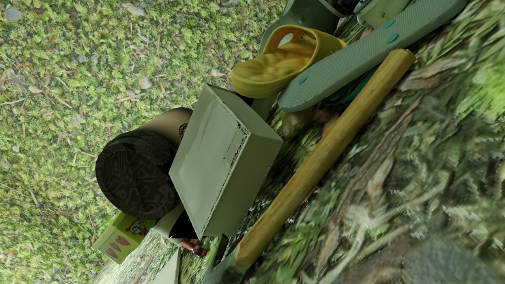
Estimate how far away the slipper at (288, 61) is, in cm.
60.8
